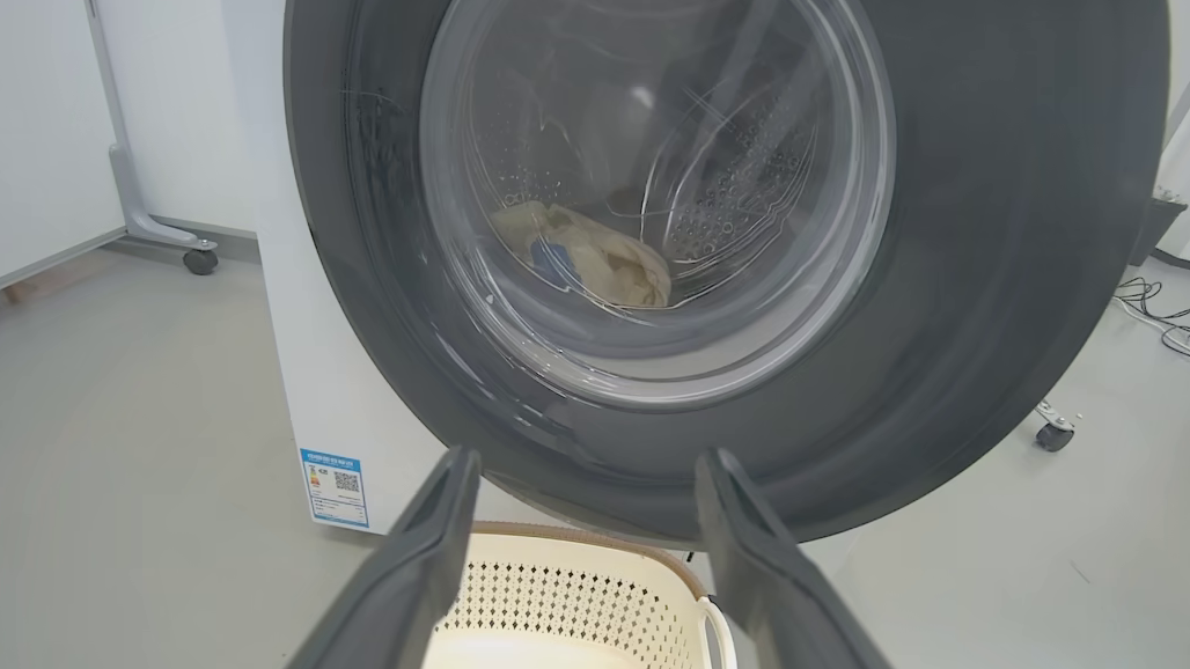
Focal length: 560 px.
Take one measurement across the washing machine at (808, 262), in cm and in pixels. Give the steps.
True size ≈ 55.9 cm
Edge pixels: (263, 262), (1125, 262)
Apparent size = 1125 - 263 = 862 px
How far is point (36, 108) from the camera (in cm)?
93.2
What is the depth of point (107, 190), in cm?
111.4
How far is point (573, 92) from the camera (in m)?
0.43
